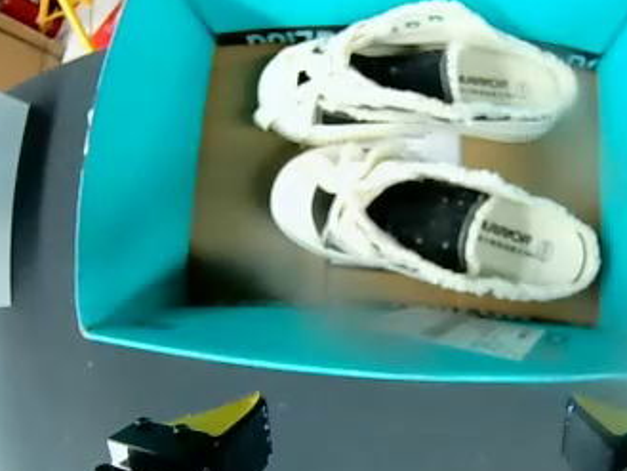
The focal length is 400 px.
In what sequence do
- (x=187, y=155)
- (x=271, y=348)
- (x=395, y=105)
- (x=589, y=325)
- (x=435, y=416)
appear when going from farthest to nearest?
(x=187, y=155), (x=435, y=416), (x=589, y=325), (x=395, y=105), (x=271, y=348)

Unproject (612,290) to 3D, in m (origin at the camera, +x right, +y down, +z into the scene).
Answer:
(0.242, 0.044, 0.262)

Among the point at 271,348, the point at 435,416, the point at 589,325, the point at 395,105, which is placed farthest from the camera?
the point at 435,416

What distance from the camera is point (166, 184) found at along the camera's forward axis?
33.8 cm

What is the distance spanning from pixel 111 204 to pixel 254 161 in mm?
144

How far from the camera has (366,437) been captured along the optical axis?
340mm

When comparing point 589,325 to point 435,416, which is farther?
point 435,416

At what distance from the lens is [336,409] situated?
1.141ft

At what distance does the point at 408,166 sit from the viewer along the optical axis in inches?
10.08

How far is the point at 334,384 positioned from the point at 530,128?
10.95 inches

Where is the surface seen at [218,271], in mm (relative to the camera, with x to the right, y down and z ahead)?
(-91, 32, 373)

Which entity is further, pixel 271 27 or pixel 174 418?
pixel 174 418

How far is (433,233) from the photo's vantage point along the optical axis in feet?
0.851

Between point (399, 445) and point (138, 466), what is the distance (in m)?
0.316

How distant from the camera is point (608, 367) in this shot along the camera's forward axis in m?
0.169

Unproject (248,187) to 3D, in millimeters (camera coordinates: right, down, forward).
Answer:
(-61, -44, 370)

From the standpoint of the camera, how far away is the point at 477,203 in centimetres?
25.6

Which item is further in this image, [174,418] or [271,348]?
[174,418]

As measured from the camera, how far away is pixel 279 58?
0.317 metres

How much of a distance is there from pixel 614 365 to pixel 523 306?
13.6cm

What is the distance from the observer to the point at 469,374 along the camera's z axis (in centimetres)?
17.7

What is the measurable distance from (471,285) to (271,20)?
290 mm

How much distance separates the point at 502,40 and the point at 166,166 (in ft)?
0.953
